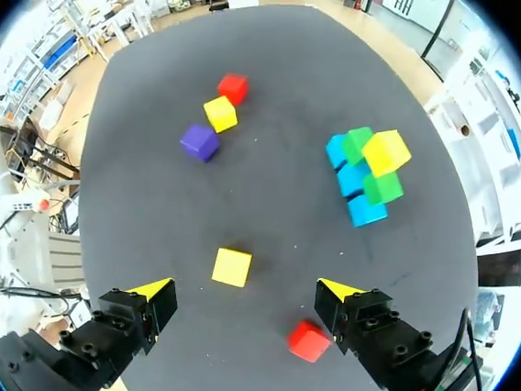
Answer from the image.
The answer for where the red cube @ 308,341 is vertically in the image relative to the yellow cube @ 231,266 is down.
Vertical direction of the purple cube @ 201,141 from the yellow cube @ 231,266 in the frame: up
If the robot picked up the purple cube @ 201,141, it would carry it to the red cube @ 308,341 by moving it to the right in the frame.
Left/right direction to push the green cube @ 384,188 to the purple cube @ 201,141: left.
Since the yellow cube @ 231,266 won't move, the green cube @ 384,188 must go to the left in the image to meet it.
